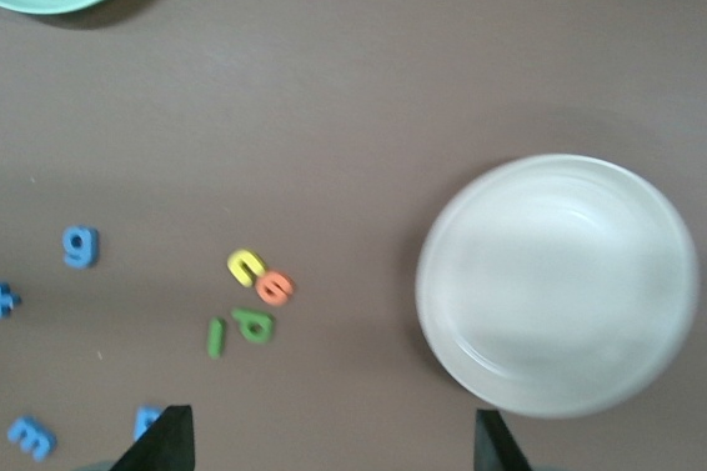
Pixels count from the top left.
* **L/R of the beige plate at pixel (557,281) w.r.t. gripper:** right
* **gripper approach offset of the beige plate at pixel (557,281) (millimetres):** 211
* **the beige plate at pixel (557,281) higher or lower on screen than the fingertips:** higher
